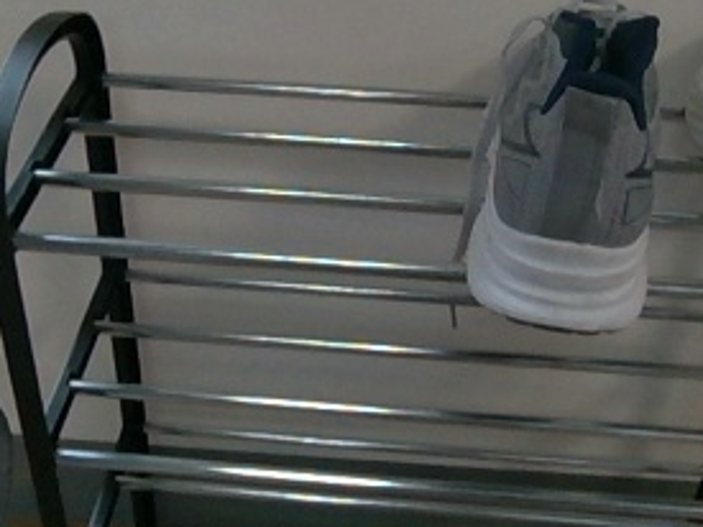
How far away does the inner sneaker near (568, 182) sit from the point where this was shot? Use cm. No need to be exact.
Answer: 44 centimeters
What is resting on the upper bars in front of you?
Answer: A grey and white sneaker
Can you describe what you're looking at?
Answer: A grey sneaker with a white sole and dark blue heel lining sits on a rack with silver metal bars and a black frame, against a plain pale wall.
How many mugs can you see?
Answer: None
